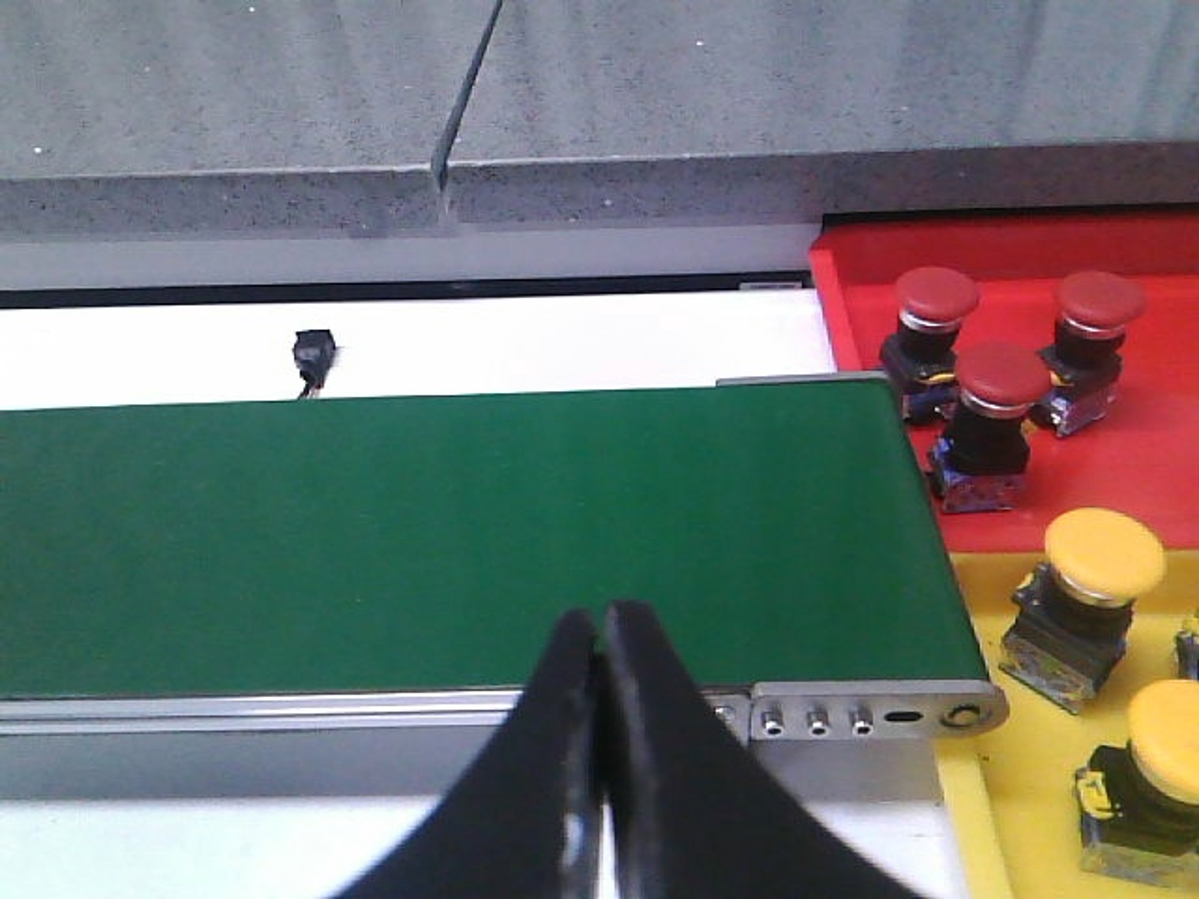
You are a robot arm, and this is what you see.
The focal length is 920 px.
Of the two, the yellow tray at 1005,778 and the small red button at 939,294, which one is farther back?
a. the yellow tray b. the small red button
Answer: b
Which object has the greater depth, the red tray at 1134,463 or the grey speckled slab at 619,111?
a. the grey speckled slab b. the red tray
Answer: a
width of the small red button at 939,294?
a. 13 millimetres b. 21 millimetres c. 56 millimetres d. 35 millimetres
Answer: d
Q: distance between the grey speckled slab at 619,111 and the small red button at 939,294?
a. 339 millimetres b. 495 millimetres c. 232 millimetres d. 159 millimetres
Answer: c
